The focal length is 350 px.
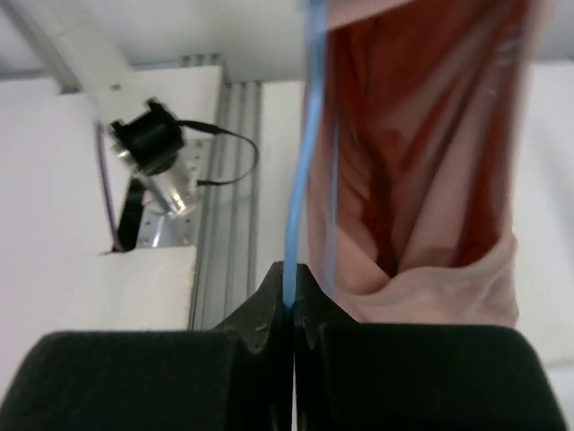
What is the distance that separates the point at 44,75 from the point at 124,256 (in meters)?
0.515

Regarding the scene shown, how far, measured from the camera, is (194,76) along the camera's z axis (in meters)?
0.686

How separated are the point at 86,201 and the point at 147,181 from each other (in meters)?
0.153

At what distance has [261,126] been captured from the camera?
2.010 ft

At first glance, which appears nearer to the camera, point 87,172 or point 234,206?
point 234,206

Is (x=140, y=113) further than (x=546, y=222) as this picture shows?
No

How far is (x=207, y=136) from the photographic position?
1.948 ft

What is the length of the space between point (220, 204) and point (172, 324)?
0.610 feet

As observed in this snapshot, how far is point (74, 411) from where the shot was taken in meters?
0.030

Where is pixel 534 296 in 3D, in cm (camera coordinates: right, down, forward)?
(29.7, 9.6, 42.7)

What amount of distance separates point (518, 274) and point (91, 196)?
62.6 cm

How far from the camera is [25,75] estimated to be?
2.435 ft

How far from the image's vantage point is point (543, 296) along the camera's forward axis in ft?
1.397

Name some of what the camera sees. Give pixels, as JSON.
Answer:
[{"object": "hanger", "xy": [298, 180]}]

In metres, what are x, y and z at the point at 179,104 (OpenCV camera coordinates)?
(-0.206, -0.209, 0.648)

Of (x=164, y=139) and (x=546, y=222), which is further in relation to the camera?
(x=546, y=222)

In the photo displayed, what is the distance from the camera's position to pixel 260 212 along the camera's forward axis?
0.521 metres

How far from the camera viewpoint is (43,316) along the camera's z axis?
0.459 meters
